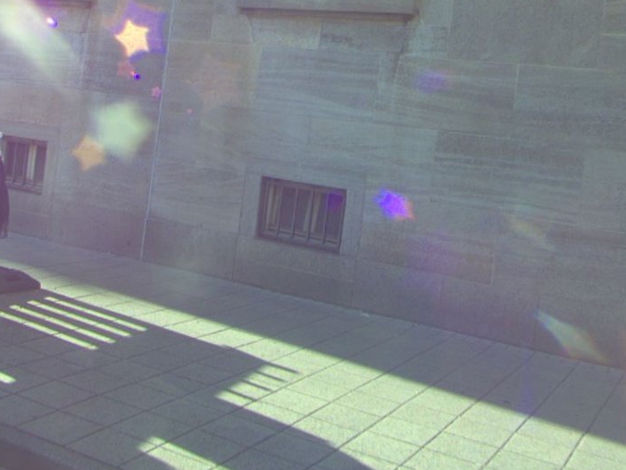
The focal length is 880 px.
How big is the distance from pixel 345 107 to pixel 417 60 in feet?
2.36

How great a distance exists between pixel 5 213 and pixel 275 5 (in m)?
4.15

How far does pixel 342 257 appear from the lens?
743 cm

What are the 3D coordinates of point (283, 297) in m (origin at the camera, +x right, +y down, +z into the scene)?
(-0.27, 0.50, 7.63)

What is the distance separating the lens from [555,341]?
674 cm

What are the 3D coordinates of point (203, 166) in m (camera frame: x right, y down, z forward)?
(-1.02, -0.60, 8.03)

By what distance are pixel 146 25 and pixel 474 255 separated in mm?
3730

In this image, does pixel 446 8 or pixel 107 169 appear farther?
pixel 107 169

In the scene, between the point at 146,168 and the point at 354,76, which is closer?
the point at 354,76

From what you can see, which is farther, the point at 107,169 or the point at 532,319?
the point at 107,169

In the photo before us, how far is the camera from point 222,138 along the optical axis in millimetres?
7940

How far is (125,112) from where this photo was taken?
838 cm

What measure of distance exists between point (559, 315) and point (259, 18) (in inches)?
135

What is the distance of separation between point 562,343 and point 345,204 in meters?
2.00

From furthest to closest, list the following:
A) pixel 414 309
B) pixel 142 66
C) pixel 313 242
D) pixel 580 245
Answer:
pixel 142 66, pixel 313 242, pixel 414 309, pixel 580 245

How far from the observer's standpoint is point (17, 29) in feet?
29.4

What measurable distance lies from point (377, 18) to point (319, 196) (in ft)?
5.21

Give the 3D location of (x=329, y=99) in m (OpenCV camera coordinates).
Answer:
(0.13, -1.11, 7.46)

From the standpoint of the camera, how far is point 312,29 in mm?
7518

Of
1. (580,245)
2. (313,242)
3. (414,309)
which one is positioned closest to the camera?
(580,245)

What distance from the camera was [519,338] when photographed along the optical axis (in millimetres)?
6847

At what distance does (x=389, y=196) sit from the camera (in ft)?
23.9

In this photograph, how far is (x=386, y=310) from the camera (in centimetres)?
730
